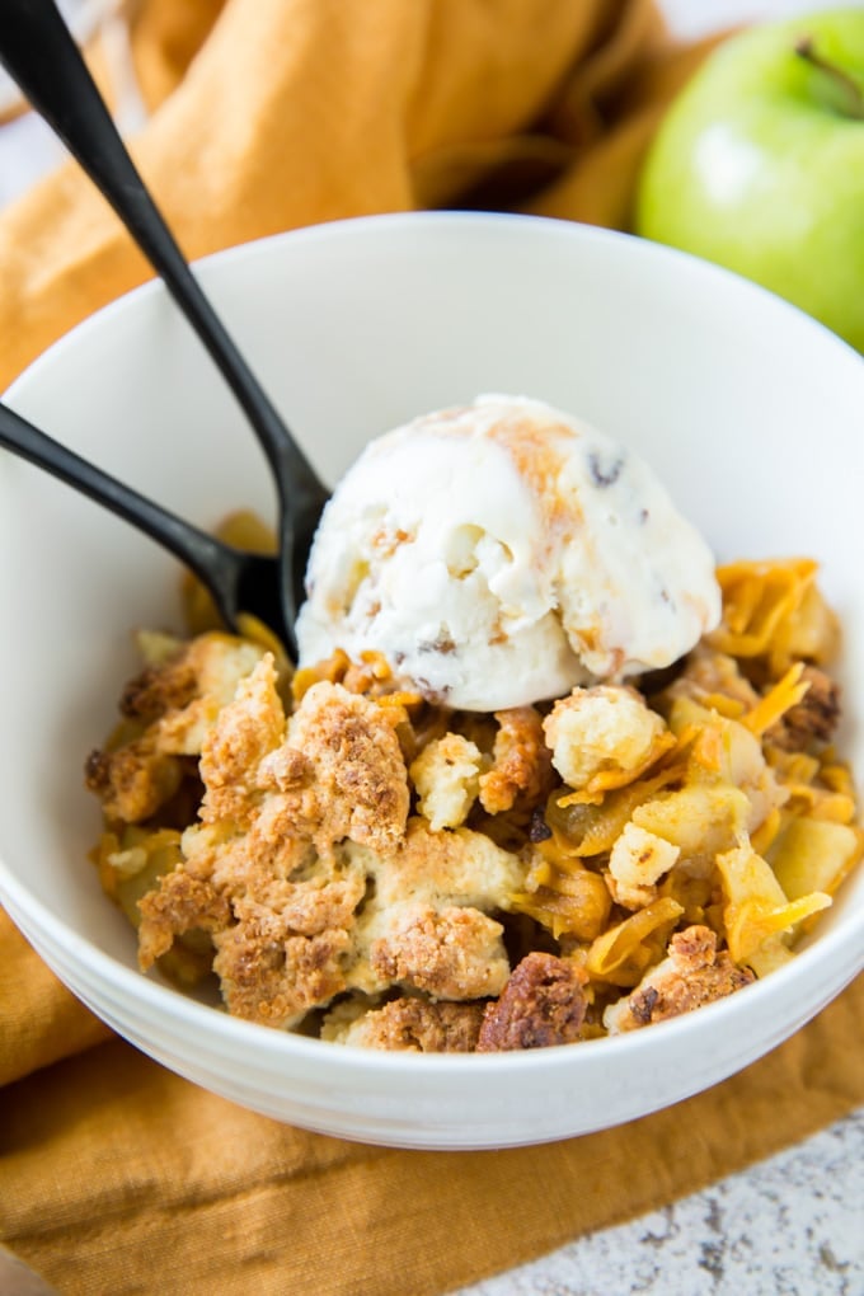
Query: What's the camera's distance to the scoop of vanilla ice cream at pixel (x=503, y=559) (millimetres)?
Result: 294 mm
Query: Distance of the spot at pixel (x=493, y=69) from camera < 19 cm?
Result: No
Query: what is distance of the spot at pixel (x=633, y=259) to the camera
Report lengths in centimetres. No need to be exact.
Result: 35 cm
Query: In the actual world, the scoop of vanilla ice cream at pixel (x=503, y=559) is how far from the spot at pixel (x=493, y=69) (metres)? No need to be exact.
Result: 0.14 m
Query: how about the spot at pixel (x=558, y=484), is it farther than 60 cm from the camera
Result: No
